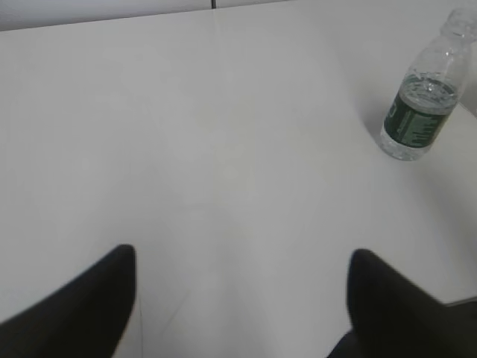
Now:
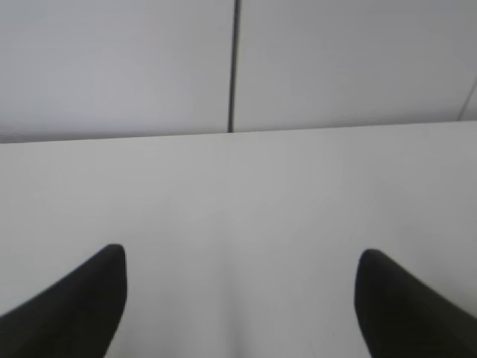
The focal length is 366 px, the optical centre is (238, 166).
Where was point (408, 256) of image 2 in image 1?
[355, 81]
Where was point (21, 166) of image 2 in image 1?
[62, 40]
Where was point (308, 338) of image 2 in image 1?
[281, 128]
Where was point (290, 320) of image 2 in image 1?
[270, 120]
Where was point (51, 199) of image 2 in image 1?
[92, 60]
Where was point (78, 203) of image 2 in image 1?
[113, 62]
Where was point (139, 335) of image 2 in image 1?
[174, 131]
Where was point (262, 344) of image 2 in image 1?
[252, 132]
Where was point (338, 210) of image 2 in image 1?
[308, 57]
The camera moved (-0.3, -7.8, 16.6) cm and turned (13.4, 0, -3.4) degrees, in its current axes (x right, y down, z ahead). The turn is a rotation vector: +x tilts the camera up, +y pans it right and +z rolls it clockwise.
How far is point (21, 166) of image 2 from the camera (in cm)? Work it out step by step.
In image 1: (62, 40)
Lens distortion: small
Corrected for the turn = (62, 40) rotated by (-13.4, 0, 3.4) degrees = (76, 121)
Parallax in x = 76 − 21 = 55 px
Pixels from centre = 76 − 238 = -162 px
Depth = (focal length × move right − pixels from centre × move ahead) ÷ parallax = (366 × (-0.3) − (-162) × 16.6) ÷ 55 = (-109.8 − (-2689.2)) ÷ 55 = 2579.4 ÷ 55 = 46.9 cm
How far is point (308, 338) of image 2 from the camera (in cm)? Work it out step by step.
In image 1: (281, 128)
Lens distortion: small
Corrected for the turn = (281, 128) rotated by (-13.4, 0, 3.4) degrees = (281, 217)
Parallax in y = 217 − 338 = -121 px
Pixels from centre = 217 − 166 = 51 px
Depth = (focal length × move down − pixels from centre × move ahead) ÷ parallax = (366 × (-7.8) − 51 × 16.6) ÷ (-121) = (-2854.8 − 846.6) ÷ (-121) = -3701.4 ÷ (-121) = 30.6 cm
